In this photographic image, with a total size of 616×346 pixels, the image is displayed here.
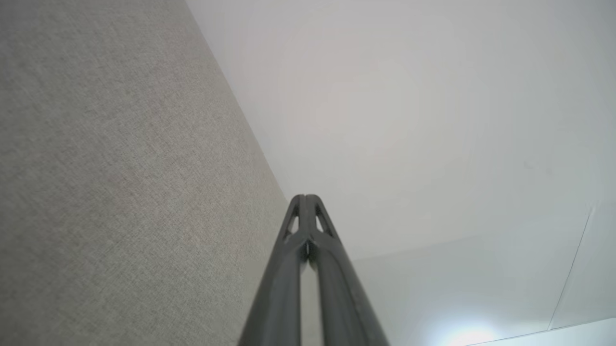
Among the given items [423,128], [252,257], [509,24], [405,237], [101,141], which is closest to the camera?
[101,141]

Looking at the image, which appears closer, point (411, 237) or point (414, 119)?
point (414, 119)

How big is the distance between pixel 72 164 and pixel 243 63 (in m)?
0.478

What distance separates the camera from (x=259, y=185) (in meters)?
0.386

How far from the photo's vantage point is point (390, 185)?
0.715m

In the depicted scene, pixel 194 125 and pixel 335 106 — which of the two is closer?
pixel 194 125

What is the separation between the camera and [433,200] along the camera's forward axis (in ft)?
2.418

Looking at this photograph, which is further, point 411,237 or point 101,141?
point 411,237

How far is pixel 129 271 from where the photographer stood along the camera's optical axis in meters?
0.159

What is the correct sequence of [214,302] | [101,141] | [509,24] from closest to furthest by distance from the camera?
[101,141] → [214,302] → [509,24]

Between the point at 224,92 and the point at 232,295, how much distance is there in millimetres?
289

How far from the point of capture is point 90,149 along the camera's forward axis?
15.6 centimetres

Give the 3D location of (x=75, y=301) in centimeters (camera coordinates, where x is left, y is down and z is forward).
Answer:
(13.3, 7.8, 12.8)

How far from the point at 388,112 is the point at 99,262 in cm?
59.2

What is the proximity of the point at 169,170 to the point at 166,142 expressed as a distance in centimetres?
2.9

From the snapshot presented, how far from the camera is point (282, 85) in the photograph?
578 millimetres

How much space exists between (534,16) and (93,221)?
735mm

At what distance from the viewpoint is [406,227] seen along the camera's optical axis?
2.640 feet

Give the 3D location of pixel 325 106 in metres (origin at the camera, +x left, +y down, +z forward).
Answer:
(-0.044, -0.150, 0.598)

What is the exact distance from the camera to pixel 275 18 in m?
0.508

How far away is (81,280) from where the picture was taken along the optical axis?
13.3cm

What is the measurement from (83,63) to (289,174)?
0.569 m

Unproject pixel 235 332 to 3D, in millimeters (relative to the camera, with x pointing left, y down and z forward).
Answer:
(73, 169, 235)
